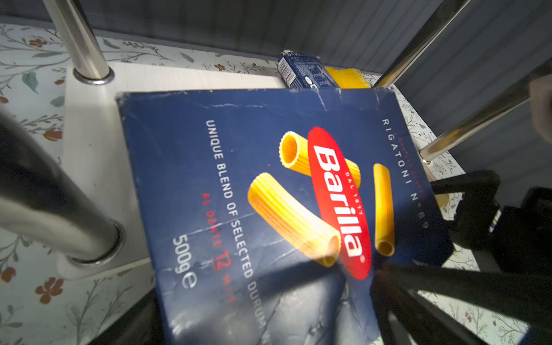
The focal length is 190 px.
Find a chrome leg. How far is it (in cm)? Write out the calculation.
Position in the image: (81, 38)
Opposite edges: (65, 46), (92, 33)
Apparent size = √((92 - 65)² + (46 - 33)²) = 30 px
Actual size ≈ 2.4 cm
Distance from the camera = focal length × actual size / apparent size = 190 × 2.4 / 30 = 15.2 cm
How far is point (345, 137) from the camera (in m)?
0.125
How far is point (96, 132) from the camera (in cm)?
16.5
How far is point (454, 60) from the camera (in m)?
0.566
